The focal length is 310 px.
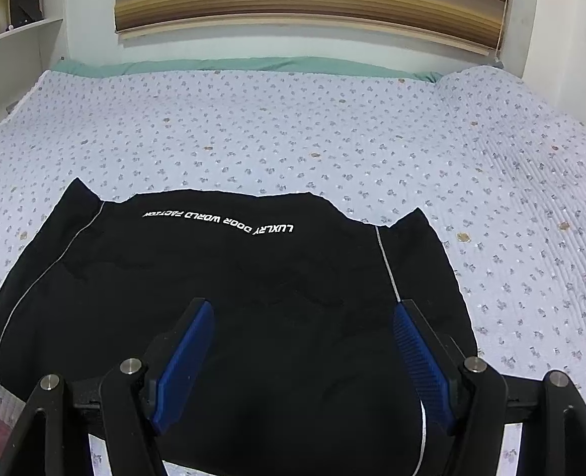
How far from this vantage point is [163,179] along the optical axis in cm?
52.1

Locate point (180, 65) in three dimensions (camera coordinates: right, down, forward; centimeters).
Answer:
(-39.0, -58.3, 89.3)

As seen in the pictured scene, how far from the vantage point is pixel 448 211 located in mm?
458

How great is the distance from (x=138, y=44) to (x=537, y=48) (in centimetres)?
135.3

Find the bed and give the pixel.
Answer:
(408,140)

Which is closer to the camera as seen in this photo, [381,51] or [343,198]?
[343,198]

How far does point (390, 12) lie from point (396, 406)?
39.23 inches

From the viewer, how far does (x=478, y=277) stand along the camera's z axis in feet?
1.173

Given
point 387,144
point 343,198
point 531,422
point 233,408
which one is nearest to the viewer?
point 531,422

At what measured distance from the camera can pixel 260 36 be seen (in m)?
0.860

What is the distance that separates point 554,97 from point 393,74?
565mm

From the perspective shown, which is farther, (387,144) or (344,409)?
(387,144)

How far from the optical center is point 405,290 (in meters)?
0.313

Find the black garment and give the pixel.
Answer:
(227, 321)

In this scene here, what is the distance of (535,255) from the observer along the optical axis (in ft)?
1.243

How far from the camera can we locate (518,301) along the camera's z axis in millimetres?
321

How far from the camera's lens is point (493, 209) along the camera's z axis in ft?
1.517

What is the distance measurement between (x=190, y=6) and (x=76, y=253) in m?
0.890

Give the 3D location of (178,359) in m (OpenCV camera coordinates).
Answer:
(-0.033, 0.035, 0.079)
